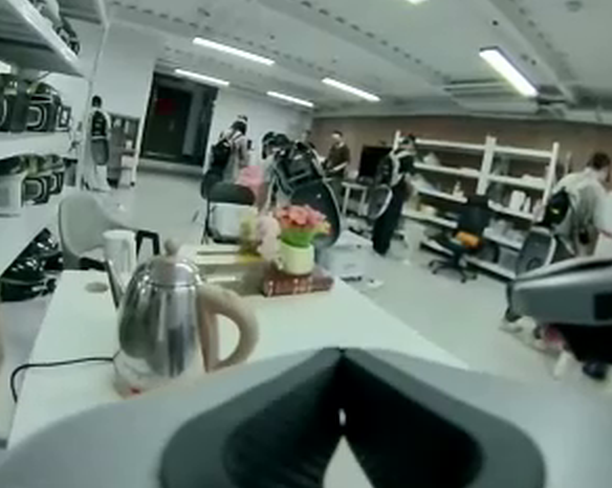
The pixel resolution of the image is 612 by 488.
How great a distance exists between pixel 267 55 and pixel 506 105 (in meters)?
3.738

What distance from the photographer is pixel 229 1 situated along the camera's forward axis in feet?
10.197

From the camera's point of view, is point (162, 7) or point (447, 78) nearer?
point (162, 7)

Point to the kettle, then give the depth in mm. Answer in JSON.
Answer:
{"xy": [162, 321], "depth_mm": 415}

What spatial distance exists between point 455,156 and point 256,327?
16.793 feet

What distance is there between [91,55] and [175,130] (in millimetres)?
1985

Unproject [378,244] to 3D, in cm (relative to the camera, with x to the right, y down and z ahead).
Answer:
(96.1, 1.1, 416.1)

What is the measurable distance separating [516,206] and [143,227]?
15.389 ft

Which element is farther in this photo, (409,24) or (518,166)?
(518,166)

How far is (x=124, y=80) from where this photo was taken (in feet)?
15.165

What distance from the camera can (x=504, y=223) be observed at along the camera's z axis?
4043 mm

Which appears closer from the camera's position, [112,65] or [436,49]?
[436,49]

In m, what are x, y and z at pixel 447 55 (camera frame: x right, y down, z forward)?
(1.818, -2.396, 3.377)

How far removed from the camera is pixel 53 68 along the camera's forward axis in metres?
1.475

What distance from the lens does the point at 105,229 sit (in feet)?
4.572

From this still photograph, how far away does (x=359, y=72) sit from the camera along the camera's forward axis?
460.5cm

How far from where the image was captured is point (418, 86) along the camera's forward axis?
4.502 metres

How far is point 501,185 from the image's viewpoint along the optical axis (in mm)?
4119
